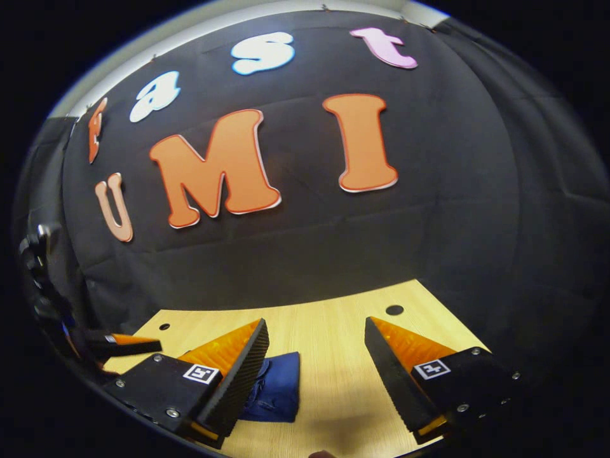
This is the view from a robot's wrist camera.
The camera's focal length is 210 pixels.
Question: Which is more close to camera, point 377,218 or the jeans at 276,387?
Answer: Should be the jeans at 276,387.

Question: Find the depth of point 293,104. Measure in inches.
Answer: Somewhere near 19.0 in.

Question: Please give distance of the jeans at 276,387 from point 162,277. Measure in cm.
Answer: They're about 63.3 cm apart.

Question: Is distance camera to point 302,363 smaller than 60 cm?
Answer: yes

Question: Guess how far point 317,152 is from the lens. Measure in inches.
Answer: It's roughly 20.8 in from the lens.

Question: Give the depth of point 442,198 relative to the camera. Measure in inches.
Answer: I'd estimate 20.7 in.

